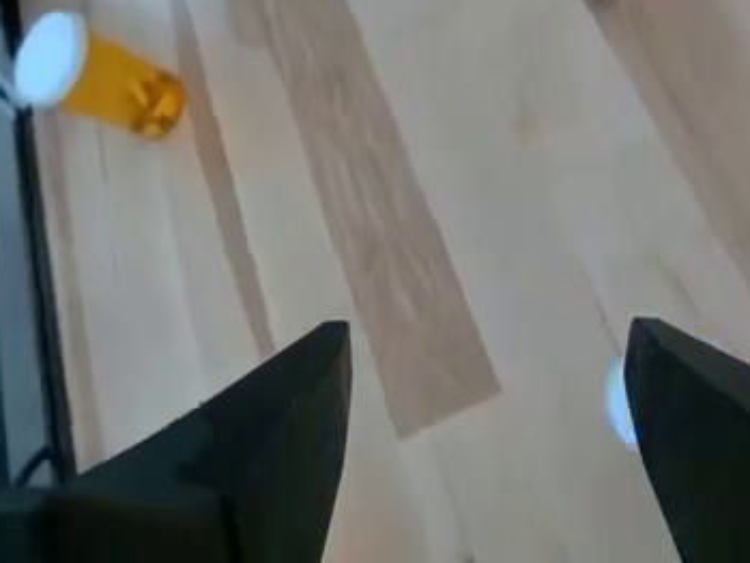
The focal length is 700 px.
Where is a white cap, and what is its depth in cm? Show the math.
Location: (48, 65)
Opposite edges: (51, 13), (51, 106)
Size in pixels = 106 - 13 = 93 px
Real size ≈ 4.5 cm
Distance from the camera = focal length * real size / size in pixels = 700 * 4.5 / 93 = 33.9 cm
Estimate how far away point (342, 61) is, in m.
0.310
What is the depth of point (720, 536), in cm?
7.8
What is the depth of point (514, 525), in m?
0.227
